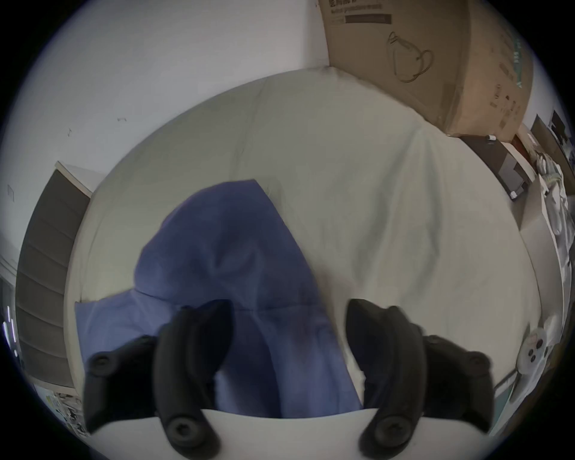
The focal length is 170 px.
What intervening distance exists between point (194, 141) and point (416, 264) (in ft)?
1.398

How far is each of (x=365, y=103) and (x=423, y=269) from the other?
1.034ft

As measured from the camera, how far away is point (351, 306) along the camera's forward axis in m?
0.092

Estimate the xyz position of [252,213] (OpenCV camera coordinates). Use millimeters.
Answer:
(-36, -17, 169)

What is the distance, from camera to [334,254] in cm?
13.7

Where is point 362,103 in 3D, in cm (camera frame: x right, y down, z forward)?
(14.7, -25.0, 25.3)

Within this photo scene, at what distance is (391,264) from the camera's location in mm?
122

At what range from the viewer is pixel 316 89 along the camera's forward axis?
0.316 meters

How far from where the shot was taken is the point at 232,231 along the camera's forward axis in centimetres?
16.2

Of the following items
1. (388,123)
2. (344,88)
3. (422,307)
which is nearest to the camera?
(422,307)

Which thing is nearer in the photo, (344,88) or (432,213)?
(432,213)

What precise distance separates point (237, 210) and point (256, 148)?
113 mm

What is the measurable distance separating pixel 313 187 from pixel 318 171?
2.4 cm

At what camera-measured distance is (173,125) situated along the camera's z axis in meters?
0.448

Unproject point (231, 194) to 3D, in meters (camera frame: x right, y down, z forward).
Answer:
(-0.063, -0.040, 0.185)

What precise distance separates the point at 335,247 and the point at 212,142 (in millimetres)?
289

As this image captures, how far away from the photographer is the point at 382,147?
0.184 meters

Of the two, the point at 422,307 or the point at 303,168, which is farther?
the point at 303,168

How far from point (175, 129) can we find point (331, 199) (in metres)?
0.561

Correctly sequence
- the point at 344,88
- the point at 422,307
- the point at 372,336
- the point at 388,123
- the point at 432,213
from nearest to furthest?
1. the point at 372,336
2. the point at 422,307
3. the point at 432,213
4. the point at 388,123
5. the point at 344,88

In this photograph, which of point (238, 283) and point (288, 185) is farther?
point (288, 185)

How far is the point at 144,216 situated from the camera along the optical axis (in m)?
0.225

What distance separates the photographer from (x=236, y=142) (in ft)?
0.823
